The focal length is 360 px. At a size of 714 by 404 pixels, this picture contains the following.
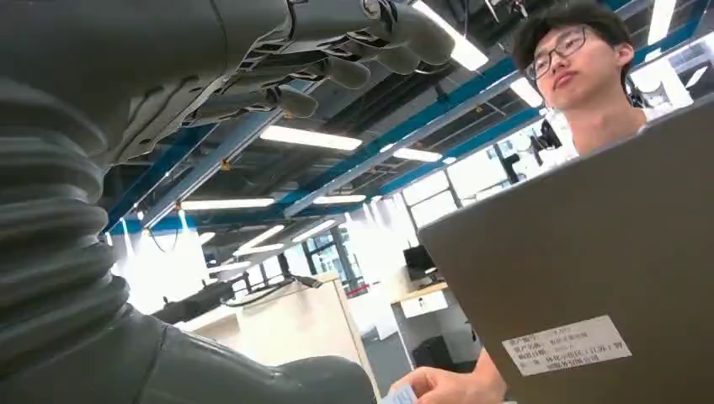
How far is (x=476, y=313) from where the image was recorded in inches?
9.54

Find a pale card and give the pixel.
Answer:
(405, 394)

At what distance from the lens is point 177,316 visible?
0.649m

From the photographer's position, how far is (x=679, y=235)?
185 mm

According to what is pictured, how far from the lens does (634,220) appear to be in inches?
7.49

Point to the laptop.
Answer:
[590, 252]

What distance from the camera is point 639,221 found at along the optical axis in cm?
19.0

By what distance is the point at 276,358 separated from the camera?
1.630 ft
